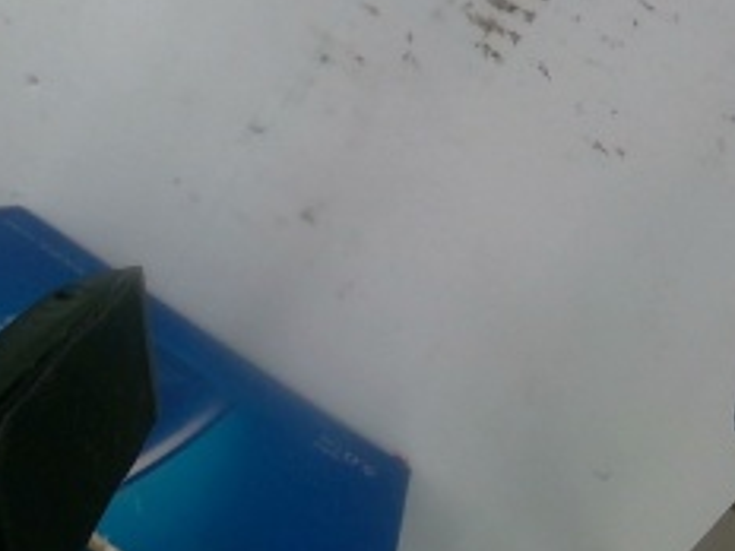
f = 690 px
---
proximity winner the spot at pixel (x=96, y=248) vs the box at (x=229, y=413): The box at (x=229, y=413).
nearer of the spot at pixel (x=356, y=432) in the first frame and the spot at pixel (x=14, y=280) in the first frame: The spot at pixel (x=14, y=280) in the first frame.
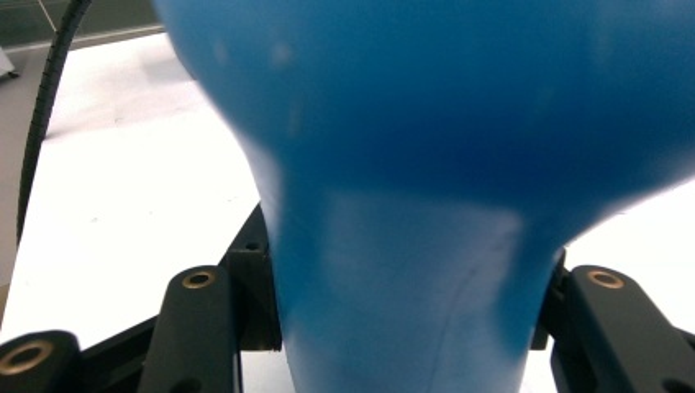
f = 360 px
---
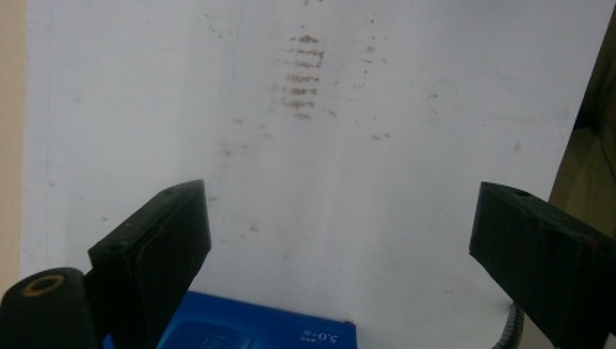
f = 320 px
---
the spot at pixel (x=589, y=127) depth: 0.43 meters.
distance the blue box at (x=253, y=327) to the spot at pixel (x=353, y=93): 0.23 meters.
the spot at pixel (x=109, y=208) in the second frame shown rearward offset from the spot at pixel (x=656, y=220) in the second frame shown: 0.03 meters.
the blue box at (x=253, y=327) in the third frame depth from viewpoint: 0.29 meters.
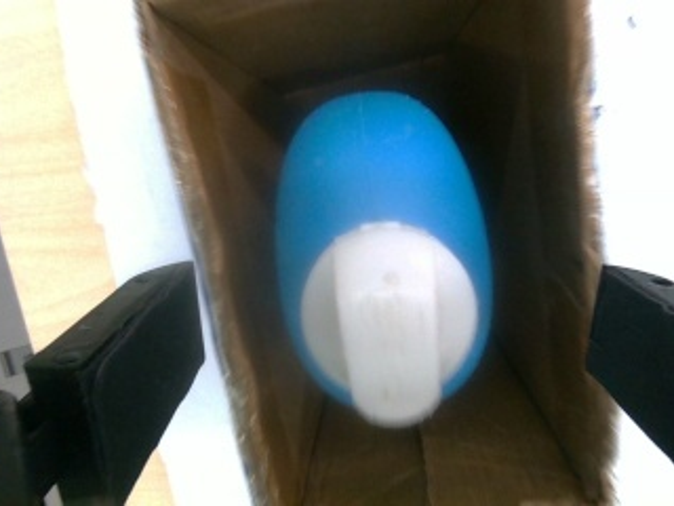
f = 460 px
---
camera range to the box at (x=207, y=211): 0.12 meters.
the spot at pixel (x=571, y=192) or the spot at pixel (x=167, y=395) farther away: The spot at pixel (x=571, y=192).
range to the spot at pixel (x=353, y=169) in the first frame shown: 0.34 meters.
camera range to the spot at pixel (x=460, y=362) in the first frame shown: 0.35 meters.
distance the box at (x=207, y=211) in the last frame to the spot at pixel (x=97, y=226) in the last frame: 0.23 meters.
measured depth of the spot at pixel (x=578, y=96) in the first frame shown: 0.32 meters.
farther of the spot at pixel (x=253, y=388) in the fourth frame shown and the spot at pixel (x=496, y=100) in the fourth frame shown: The spot at pixel (x=496, y=100) in the fourth frame shown.
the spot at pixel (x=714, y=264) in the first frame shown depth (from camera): 0.33 meters.
